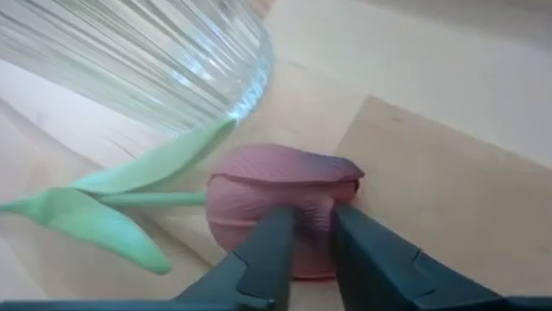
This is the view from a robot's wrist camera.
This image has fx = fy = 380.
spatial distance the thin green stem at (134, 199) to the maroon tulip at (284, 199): 2.7 inches
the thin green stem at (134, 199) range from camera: 5.7 inches
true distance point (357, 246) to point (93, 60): 3.2 inches
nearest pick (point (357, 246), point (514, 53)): Point (357, 246)
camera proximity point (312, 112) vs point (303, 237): Point (303, 237)
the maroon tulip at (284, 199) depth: 4.1 inches
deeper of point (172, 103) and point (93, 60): Point (172, 103)
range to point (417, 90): 4.7 inches
